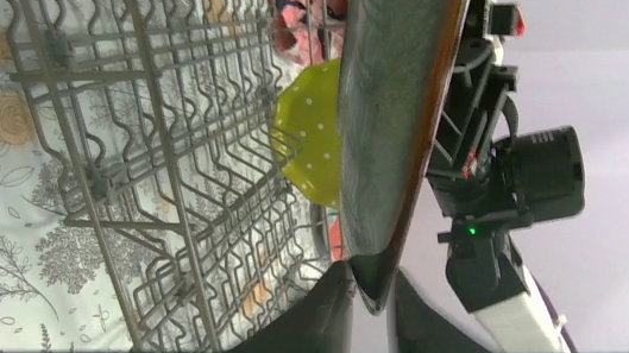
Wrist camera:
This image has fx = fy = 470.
With respect to the fingers, the rack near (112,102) is located on the left.
Projected onto the approach axis, the distance from the fingertips to the rack comes to 0.18m.
